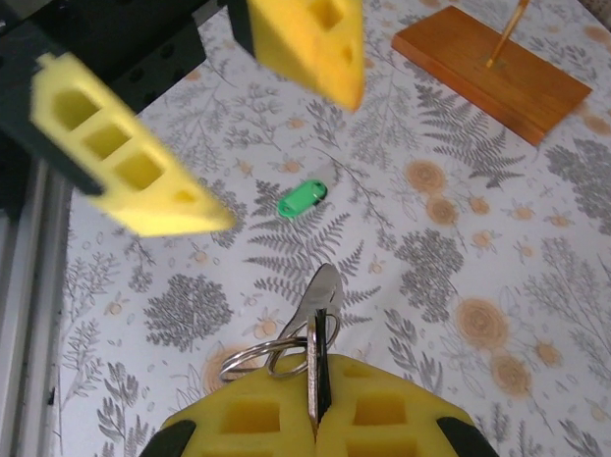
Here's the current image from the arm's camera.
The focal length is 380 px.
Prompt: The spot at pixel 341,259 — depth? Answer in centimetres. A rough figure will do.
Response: I'd say 32 centimetres.

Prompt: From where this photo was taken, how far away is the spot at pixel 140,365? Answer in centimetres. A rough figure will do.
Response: The spot at pixel 140,365 sits about 26 centimetres away.

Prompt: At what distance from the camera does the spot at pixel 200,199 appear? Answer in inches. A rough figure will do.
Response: About 4 inches from the camera.

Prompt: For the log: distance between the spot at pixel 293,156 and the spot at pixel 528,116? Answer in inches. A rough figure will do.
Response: It's about 10 inches.

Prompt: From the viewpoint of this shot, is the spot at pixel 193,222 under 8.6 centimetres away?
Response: Nope.

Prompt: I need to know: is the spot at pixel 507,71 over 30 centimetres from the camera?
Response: Yep.

